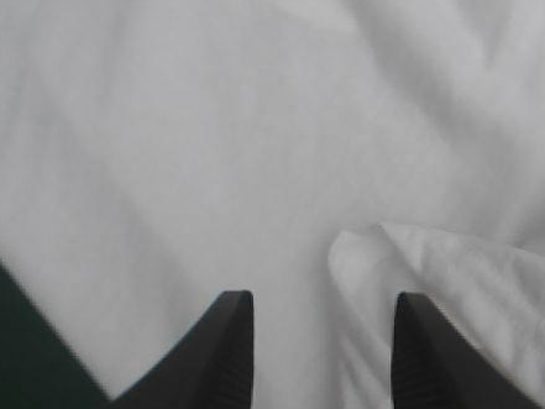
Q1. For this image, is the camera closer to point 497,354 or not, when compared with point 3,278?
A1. Yes.

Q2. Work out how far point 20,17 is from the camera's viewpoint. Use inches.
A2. 10.8 in.

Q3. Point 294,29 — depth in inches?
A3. Somewhere near 8.8 in.

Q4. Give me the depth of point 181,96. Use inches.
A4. Point 181,96 sits about 9.6 in away.

